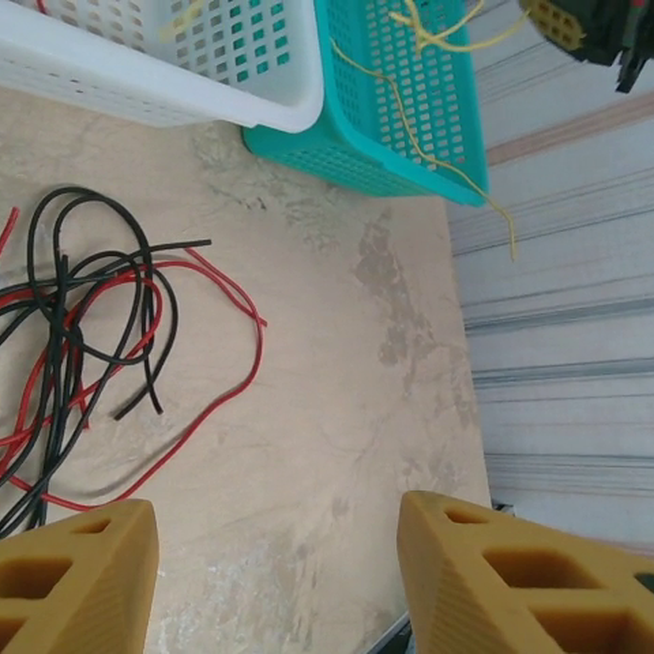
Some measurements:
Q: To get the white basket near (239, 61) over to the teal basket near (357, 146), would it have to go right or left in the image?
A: Right
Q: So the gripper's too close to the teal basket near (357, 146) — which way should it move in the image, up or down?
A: Down
